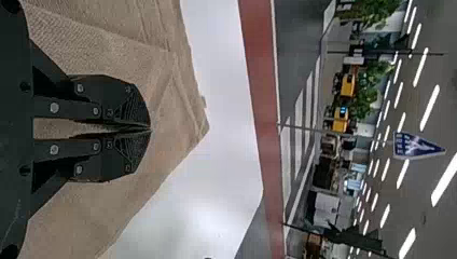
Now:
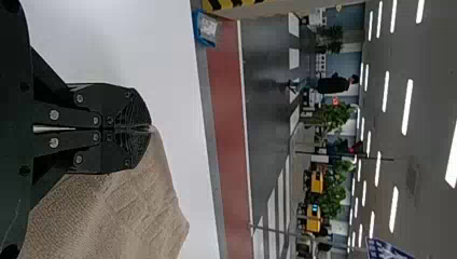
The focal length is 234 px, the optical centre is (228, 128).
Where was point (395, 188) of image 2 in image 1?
[436, 86]
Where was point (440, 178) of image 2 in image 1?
out of view
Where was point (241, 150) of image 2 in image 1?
[269, 48]
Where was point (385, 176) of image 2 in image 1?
[427, 75]
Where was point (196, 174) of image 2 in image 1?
[226, 20]
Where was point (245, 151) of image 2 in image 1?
[273, 49]
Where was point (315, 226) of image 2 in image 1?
[341, 126]
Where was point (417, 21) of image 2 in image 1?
out of view
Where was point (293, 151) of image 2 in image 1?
[325, 53]
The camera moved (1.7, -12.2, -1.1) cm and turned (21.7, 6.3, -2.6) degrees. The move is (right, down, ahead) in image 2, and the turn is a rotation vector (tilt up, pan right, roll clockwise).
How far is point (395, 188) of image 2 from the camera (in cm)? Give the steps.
Match in image 1: (436, 86)
Lens distortion: small
Corrected for the turn = (436, 86) rotated by (-21.7, -6.3, 2.6) degrees = (396, 184)
Parallax in y = 184 - 188 = -4 px, too small to triangulate
Depth by eye ≈ 587.3 cm
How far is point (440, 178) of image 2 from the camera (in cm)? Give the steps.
Match in image 1: out of view, so can't triangulate
Depth by eye ≈ 362.6 cm
